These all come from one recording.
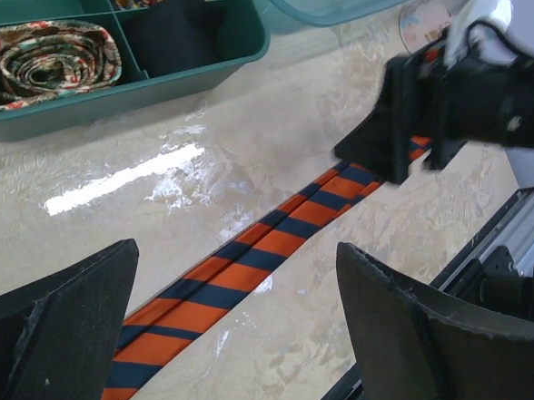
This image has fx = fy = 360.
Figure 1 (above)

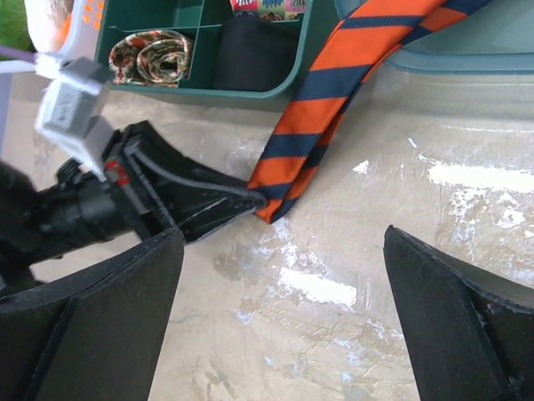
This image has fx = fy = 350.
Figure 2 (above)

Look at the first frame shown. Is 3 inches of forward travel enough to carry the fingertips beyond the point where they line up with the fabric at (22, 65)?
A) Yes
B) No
B) No

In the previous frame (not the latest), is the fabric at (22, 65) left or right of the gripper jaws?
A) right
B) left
B) left

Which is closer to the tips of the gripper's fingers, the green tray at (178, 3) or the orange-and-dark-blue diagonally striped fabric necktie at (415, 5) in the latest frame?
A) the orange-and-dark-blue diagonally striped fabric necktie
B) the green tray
A) the orange-and-dark-blue diagonally striped fabric necktie

